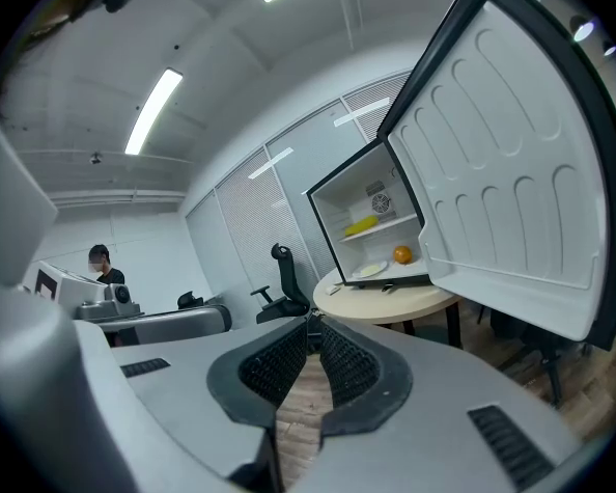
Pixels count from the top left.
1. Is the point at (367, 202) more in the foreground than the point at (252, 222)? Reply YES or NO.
YES
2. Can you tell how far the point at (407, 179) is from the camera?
approx. 0.32 meters
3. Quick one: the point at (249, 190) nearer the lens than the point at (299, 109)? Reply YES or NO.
NO
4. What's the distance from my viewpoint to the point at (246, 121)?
approx. 1.78 meters
